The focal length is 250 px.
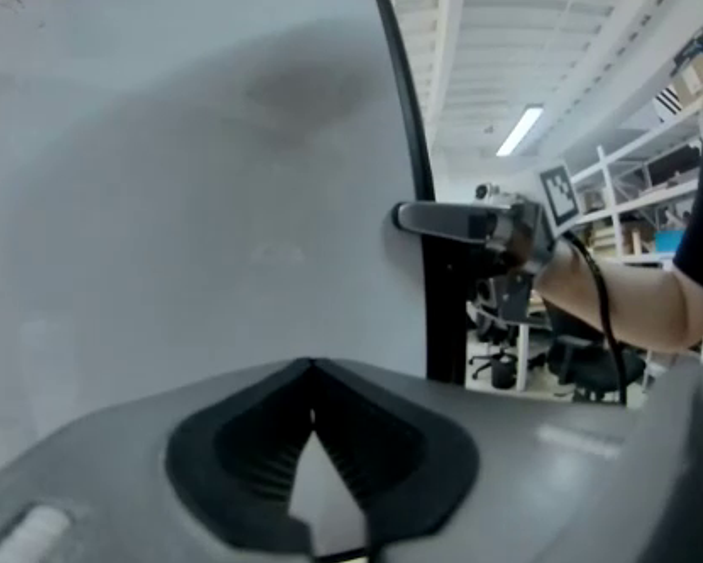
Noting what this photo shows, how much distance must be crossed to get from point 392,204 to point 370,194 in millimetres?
22

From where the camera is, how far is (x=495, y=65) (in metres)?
1.69

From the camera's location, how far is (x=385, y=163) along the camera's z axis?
21.8 centimetres

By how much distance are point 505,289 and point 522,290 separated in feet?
0.06

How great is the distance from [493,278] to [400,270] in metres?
0.09

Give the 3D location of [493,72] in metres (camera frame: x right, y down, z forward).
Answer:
(1.408, -1.791, 1.786)

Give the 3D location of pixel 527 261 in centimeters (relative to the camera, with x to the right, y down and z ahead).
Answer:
(15.8, -1.2, 21.7)

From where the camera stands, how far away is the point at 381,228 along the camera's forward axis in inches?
8.61

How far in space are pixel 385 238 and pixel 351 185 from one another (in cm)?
5.4

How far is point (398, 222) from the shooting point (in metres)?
0.22

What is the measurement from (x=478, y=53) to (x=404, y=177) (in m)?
2.41

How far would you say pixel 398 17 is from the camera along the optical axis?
1.21m

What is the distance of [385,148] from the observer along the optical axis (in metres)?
0.22

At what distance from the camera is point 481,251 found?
248 mm

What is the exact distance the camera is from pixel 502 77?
1.85 m

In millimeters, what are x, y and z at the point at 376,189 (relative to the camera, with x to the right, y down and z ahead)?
(24, -80, 216)

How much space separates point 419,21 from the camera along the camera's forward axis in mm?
1242
